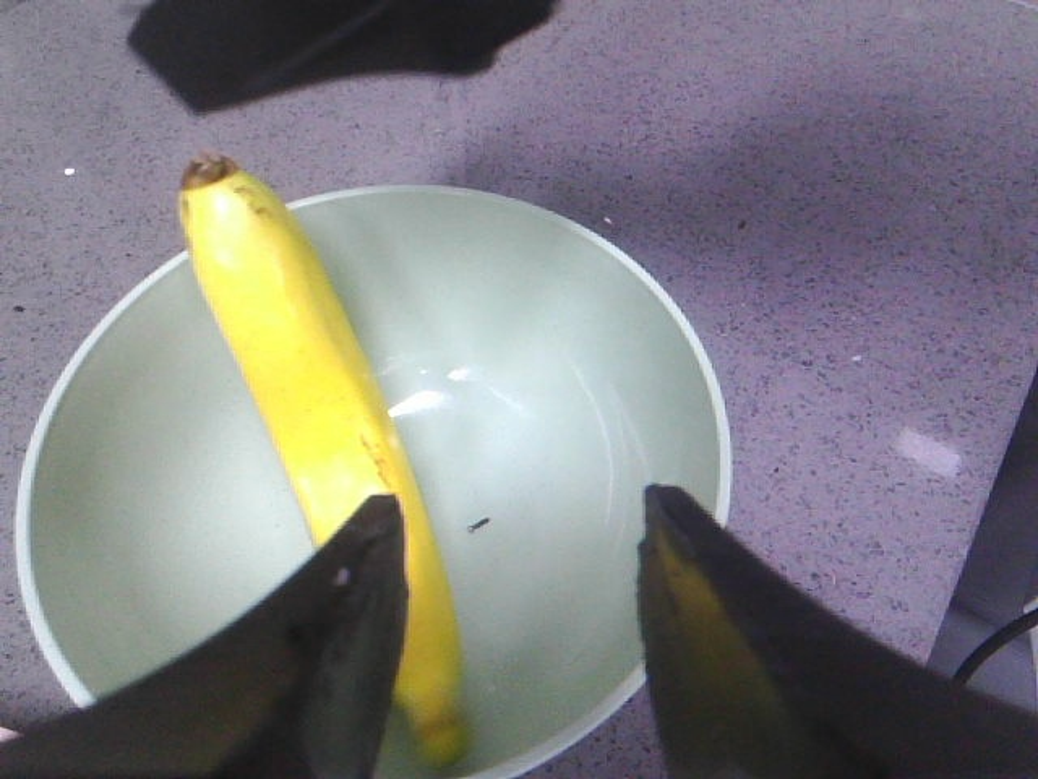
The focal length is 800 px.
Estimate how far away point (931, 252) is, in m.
0.406
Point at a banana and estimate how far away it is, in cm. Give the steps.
Pixel: (271, 299)
Endpoints: (288, 476), (395, 428)
Span in the image = sqrt((395 - 288)**2 + (476 - 428)**2) = 117 px
True span ~ 3.8 cm
Depth = focal length * true span / span in the image = 800 * 3.8 / 117 = 26.0 cm
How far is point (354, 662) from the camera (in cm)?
8.9
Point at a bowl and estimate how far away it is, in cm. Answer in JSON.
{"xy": [549, 385], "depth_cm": 31.1}
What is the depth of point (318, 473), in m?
0.261
